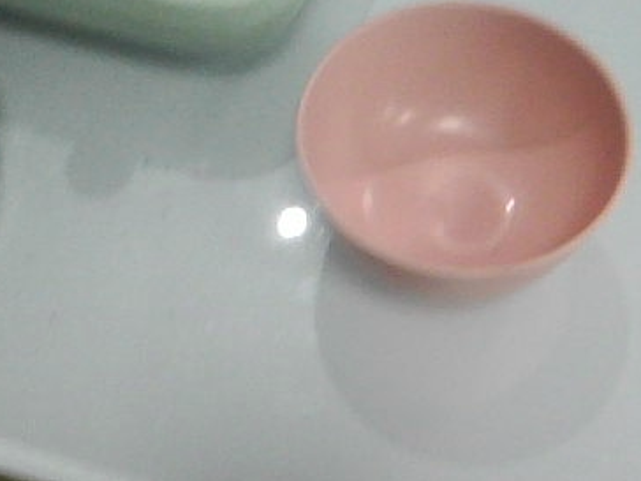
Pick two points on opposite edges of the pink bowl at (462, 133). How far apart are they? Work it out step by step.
Real span ≈ 13.4 cm
Edge pixels: (298, 140), (627, 140)
Span in pixels = 627 - 298 = 329 px
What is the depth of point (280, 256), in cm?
38.4
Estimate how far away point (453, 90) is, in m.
0.39
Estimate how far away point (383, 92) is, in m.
0.37
